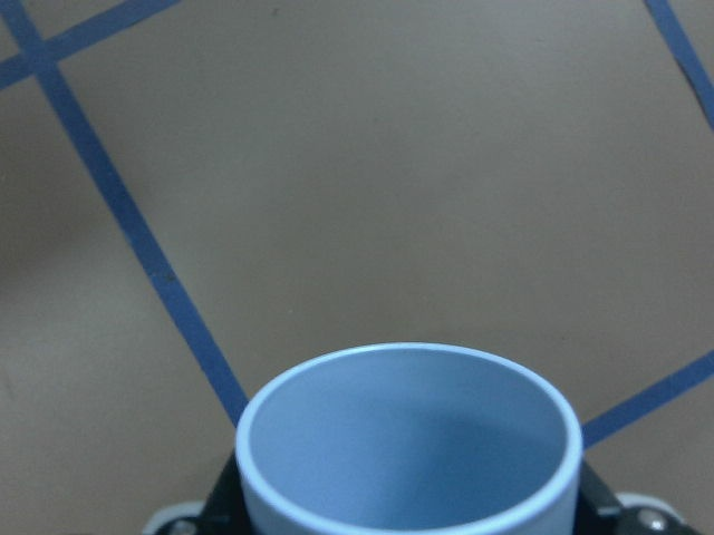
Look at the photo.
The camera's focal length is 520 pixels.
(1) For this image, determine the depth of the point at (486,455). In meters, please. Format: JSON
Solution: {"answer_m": 0.140}
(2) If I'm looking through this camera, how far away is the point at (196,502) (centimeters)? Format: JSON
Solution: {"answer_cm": 20.5}
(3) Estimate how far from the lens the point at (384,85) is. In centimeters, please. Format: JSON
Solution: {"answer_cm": 21.3}
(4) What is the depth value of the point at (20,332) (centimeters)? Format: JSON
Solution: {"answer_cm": 20.2}
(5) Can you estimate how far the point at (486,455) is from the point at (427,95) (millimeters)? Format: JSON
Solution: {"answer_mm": 144}
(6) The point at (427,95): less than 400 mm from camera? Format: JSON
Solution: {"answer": true}
